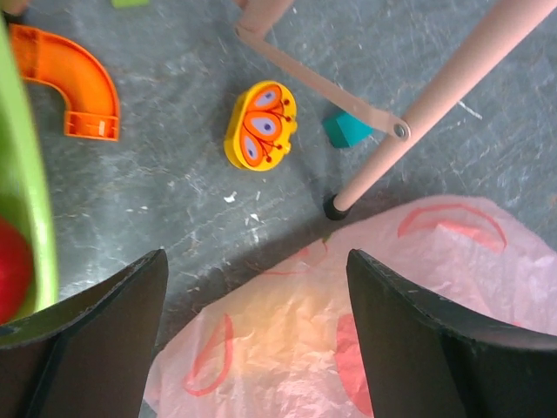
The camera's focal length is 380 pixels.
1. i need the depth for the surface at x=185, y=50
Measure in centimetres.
27.1 centimetres
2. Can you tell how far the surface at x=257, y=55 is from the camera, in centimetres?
28.9 centimetres
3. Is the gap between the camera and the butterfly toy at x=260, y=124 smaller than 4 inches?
no
